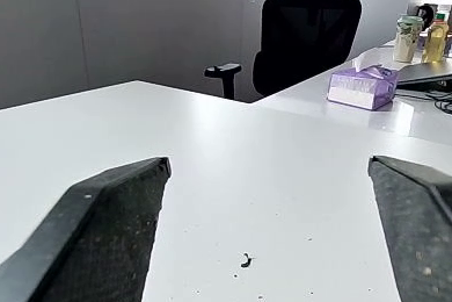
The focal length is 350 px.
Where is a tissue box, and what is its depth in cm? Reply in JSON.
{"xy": [367, 88], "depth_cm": 63.6}
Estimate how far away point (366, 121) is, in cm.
58.6
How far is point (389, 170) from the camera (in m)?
0.086
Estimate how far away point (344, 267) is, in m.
0.256
